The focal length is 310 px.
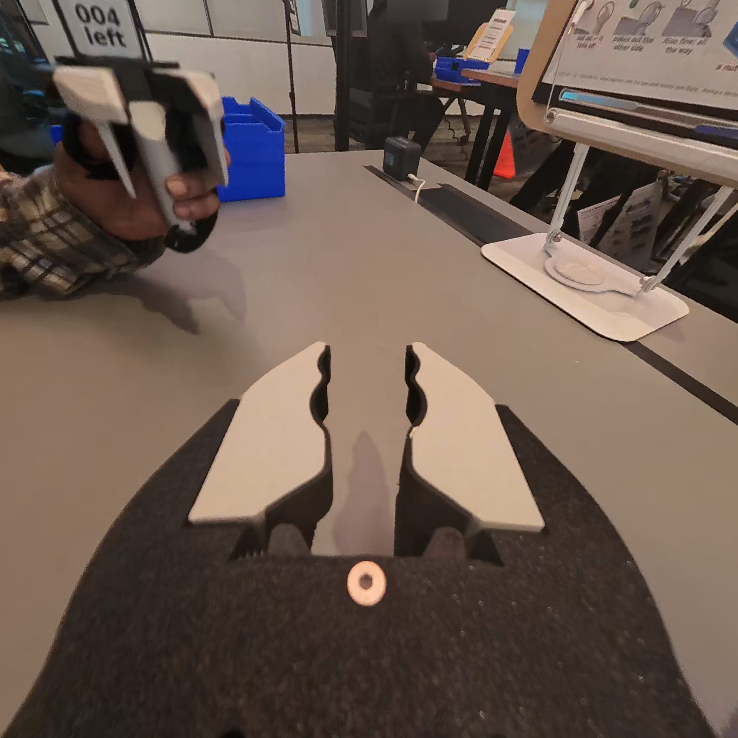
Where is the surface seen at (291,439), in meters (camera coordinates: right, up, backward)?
(-0.020, -0.018, -0.080)

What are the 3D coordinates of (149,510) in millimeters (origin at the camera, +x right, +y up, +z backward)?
(-44, -29, -63)

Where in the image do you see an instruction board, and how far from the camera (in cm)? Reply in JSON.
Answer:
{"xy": [638, 73], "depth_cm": 27.8}

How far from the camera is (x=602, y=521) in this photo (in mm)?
63

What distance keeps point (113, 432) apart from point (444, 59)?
2835mm

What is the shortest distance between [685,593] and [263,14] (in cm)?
568.8

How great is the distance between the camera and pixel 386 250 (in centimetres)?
43.1

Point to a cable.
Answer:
(418, 185)

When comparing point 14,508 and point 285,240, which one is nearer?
point 14,508

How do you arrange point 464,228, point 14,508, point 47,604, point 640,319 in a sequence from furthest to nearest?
point 464,228 > point 640,319 > point 14,508 > point 47,604

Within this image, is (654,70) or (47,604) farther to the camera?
(654,70)

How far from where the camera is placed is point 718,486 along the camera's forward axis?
0.744ft

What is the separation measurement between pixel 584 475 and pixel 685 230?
68.33 inches

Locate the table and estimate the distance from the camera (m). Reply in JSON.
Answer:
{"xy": [319, 259], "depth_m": 0.400}

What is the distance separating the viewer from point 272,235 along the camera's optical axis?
1.432ft

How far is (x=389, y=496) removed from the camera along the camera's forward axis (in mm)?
204

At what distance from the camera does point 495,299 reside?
0.369m

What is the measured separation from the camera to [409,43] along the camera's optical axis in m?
1.914

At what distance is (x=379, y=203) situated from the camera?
545 mm

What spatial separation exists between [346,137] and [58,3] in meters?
1.230
